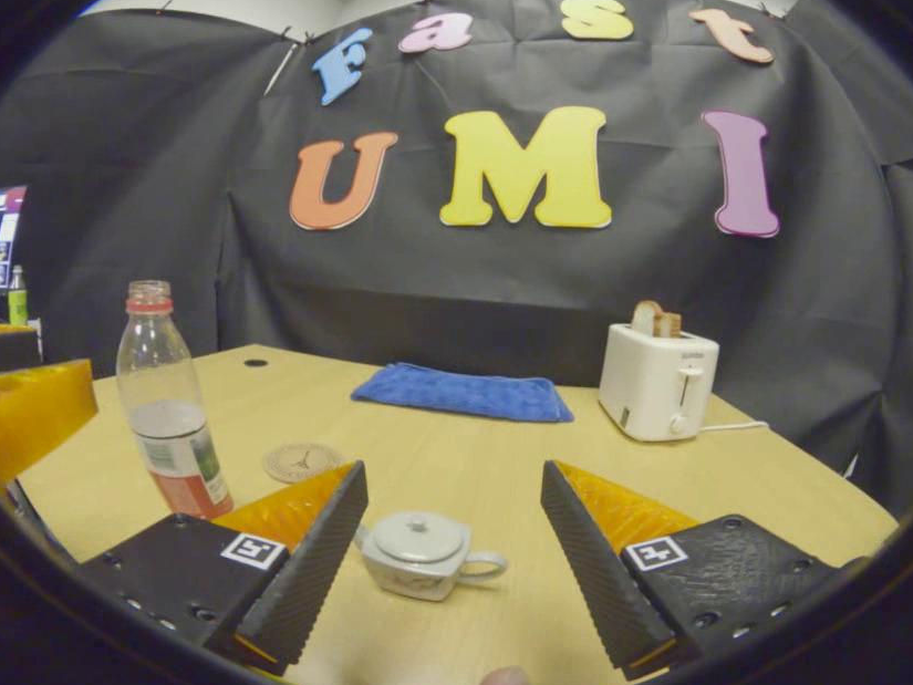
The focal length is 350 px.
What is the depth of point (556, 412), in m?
0.533
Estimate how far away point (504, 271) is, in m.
0.706
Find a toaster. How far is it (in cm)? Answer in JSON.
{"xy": [656, 381], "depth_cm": 41.3}
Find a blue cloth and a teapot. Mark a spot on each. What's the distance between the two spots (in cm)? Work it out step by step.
Blue cloth: at (463, 394), depth ≈ 58.7 cm
Teapot: at (421, 554), depth ≈ 15.8 cm
Gap across the image ≈ 2.6 cm
Depth gap = 58.7 − 15.8 = 42.9 cm
Distance = √(gap across the image² + depth gap²) = √(2.6² + 42.9²) = 43.0 cm
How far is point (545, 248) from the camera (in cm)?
67.7
